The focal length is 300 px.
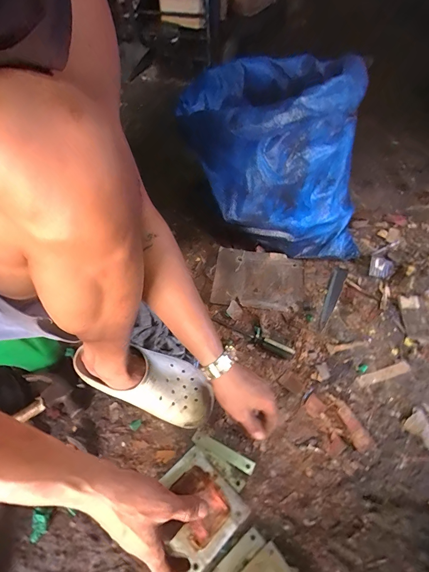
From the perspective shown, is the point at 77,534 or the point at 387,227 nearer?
the point at 77,534

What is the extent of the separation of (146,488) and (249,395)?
0.542 ft

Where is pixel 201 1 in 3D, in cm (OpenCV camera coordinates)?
(-5.9, -128.9, 137.1)

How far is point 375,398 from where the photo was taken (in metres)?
0.56

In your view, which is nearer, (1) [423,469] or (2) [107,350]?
(2) [107,350]

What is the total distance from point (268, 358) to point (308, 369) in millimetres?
80

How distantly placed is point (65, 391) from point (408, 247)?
854mm

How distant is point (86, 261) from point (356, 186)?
3.052 feet

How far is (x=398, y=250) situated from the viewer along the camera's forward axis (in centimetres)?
76.2

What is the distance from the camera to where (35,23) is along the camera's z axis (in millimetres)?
165

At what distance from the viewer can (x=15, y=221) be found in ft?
0.61

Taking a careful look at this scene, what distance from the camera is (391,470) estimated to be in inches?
19.22

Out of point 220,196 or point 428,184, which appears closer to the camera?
point 220,196

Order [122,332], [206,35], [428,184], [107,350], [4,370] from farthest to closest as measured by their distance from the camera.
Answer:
[206,35] > [428,184] > [4,370] > [107,350] > [122,332]

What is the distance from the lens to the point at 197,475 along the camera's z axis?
39.0 centimetres

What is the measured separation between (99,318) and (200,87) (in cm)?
58.6

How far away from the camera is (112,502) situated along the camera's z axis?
0.29 m

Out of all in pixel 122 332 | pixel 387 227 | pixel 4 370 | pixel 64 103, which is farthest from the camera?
pixel 387 227

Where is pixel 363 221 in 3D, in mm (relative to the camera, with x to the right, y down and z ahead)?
(400, -174, 814)

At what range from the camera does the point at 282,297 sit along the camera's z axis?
0.70 meters

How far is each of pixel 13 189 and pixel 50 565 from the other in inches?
21.76

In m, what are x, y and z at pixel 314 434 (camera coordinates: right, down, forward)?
(0.177, 0.261, 0.532)

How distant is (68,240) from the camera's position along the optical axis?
0.20 metres
